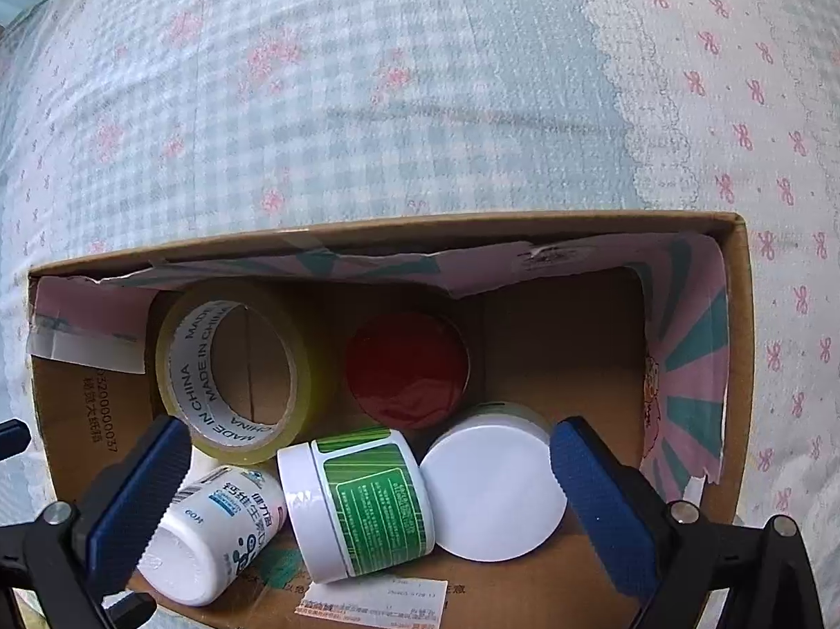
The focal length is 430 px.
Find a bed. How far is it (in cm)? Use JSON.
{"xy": [368, 70], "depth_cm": 21.9}
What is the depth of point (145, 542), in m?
0.08
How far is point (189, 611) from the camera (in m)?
0.15
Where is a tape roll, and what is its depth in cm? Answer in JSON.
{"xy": [230, 371], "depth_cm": 24.7}
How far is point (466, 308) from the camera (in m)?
0.20
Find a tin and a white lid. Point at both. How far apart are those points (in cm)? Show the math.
Tin: pixel (407, 368), depth ≈ 17.8 cm
White lid: pixel (494, 492), depth ≈ 16.0 cm
Offset in the image plane ≈ 6.4 cm
Depth offset = 17.8 - 16.0 = 1.8 cm
Distance = √(offset in the image plane² + depth offset²) = √(6.4² + 1.8²) = 6.6 cm
